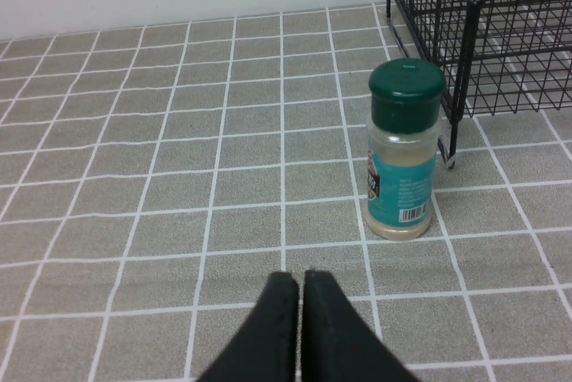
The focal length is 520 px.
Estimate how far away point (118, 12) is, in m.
0.563
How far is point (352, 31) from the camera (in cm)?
52.0
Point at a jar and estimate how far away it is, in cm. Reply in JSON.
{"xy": [403, 149], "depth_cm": 26.9}
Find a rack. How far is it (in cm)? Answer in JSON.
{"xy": [524, 33], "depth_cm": 46.7}
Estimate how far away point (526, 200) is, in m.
0.329
